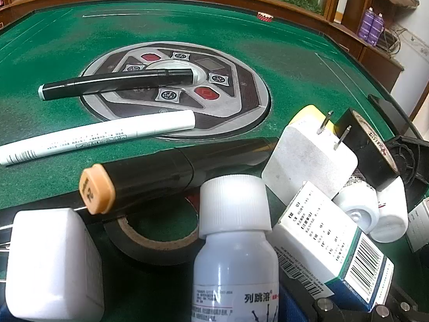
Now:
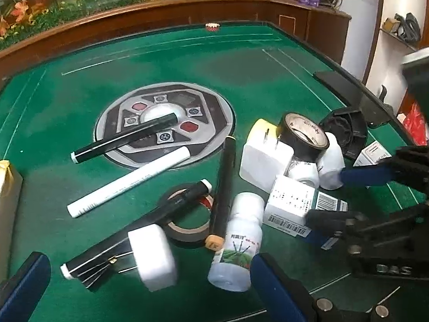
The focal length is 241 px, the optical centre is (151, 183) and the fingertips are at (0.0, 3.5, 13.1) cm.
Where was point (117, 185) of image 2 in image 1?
[70, 135]
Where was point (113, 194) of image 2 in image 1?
[62, 147]
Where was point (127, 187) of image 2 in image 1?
[85, 142]
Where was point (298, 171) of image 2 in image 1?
[355, 193]
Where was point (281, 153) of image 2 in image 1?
[342, 159]
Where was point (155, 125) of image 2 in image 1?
[160, 77]
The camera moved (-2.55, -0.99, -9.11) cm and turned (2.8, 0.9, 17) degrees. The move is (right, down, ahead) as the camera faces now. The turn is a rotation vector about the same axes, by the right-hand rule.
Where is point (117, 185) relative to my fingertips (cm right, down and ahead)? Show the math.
Match in image 1: (70, 135)
Lens distortion: small
Corrected for the turn = (70, 135) rotated by (-2.8, -0.9, -17) degrees = (58, 173)
Disparity in x = 58 - 117 = -59 px
Pixels from centre = 58 - 151 = -93 px
Depth = (focal length × move right - pixels from centre × move ahead) / disparity = (241 × (-2.55) - (-93) × (-9.11)) / (-59) = (-614.55 - 847.23) / (-59) = -1461.78 / (-59) = 24.8 cm
Right of the camera = (x - centre x) × depth / focal length = (117 - 151) × 24.8 / 241 = -3.5 cm
Down from the camera = (y - centre y) × depth / focal length = (185 - 183) × 24.8 / 241 = 0.2 cm
Offset = (right, down, depth) - fingertips = (-3.5, 0.2, 24.8) - (0.0, 3.5, 13.1) = (-3.5, -3.3, 11.7) cm
Between the fingers? no
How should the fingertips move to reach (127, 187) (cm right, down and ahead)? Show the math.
Match in image 1: (85, 142)
Lens distortion: small
Corrected for the turn = (85, 142) rotated by (-2.8, -0.9, -17) degrees = (74, 175)
Disparity in x = 74 - 127 = -53 px
Pixels from centre = 74 - 151 = -77 px
Depth = (focal length × move right - pixels from centre × move ahead) / disparity = (241 × (-2.55) - (-77) × (-9.11)) / (-53) = (-614.55 - 701.47) / (-53) = -1316.02 / (-53) = 24.8 cm
Right of the camera = (x - centre x) × depth / focal length = (127 - 151) × 24.8 / 241 = -2.5 cm
Down from the camera = (y - centre y) × depth / focal length = (187 - 183) × 24.8 / 241 = 0.4 cm
Offset = (right, down, depth) - fingertips = (-2.5, 0.4, 24.8) - (0.0, 3.5, 13.1) = (-2.5, -3.1, 11.7) cm
Between the fingers? no
